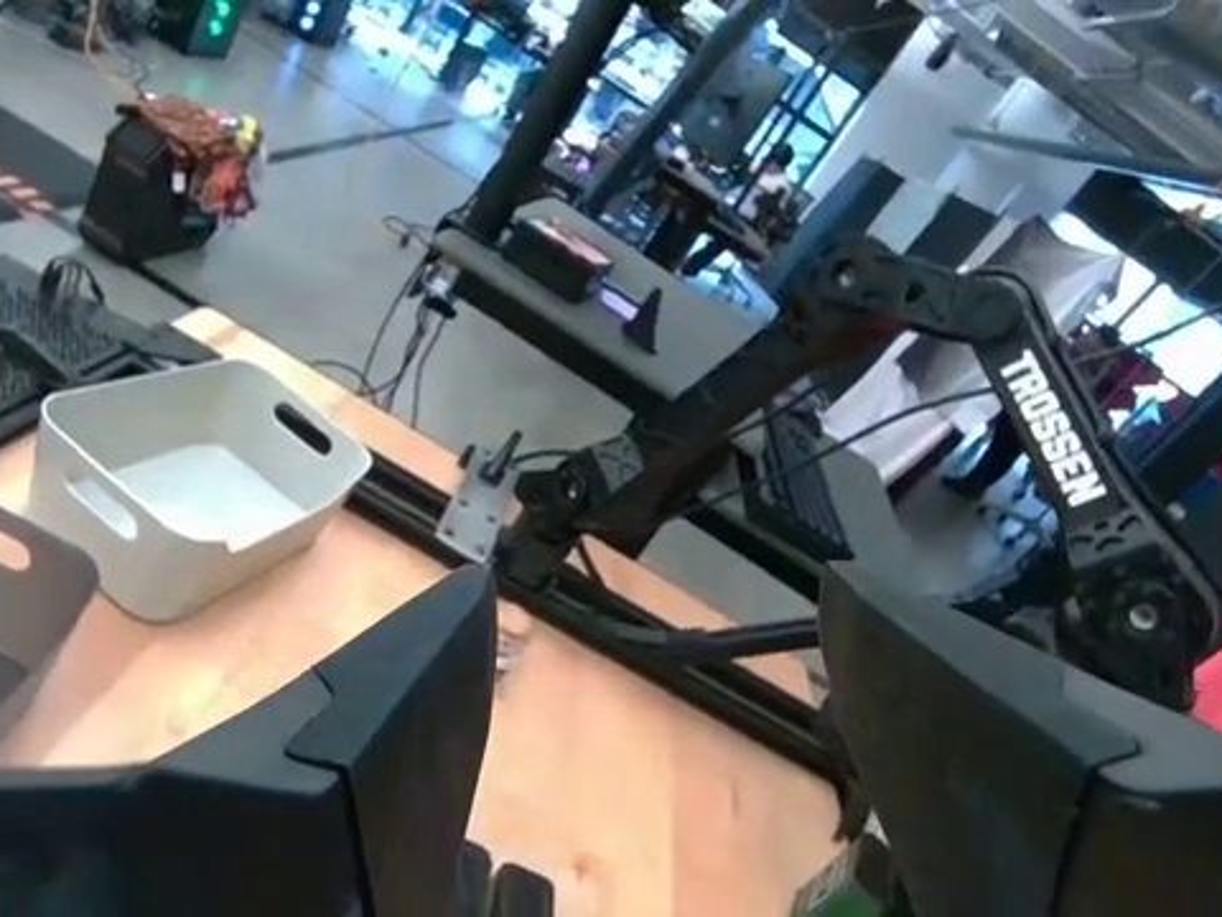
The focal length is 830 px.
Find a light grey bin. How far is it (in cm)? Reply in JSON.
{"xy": [199, 472], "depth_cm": 62.2}
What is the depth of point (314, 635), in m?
0.566
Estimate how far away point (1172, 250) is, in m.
4.468
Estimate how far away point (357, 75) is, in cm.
518.6
